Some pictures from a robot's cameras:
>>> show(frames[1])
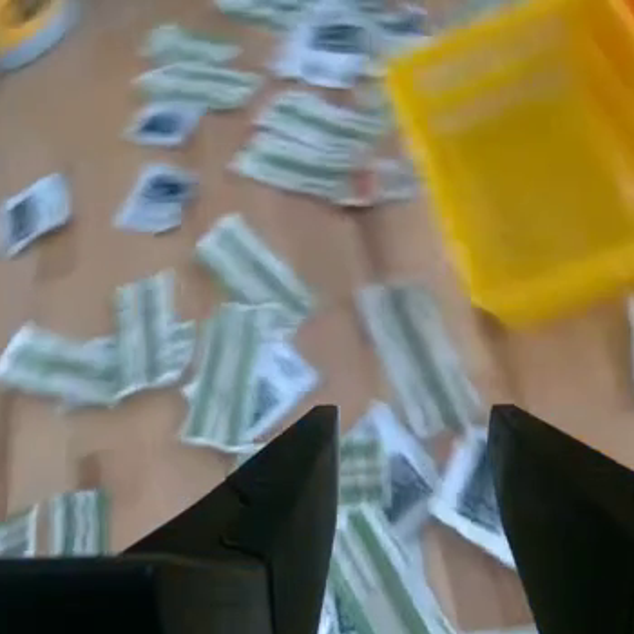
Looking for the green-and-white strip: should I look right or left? Right.
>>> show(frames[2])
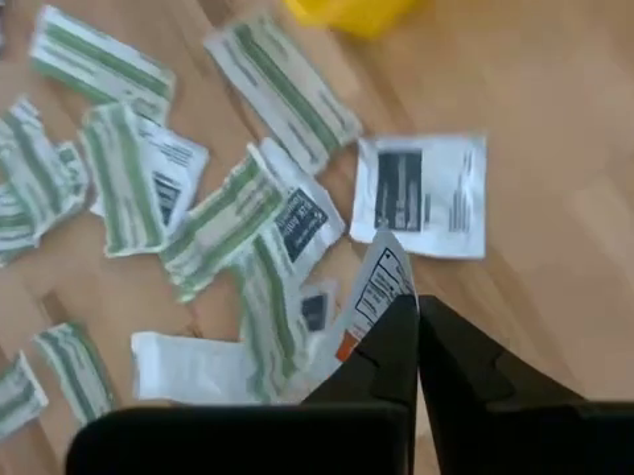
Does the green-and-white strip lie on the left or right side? Left.
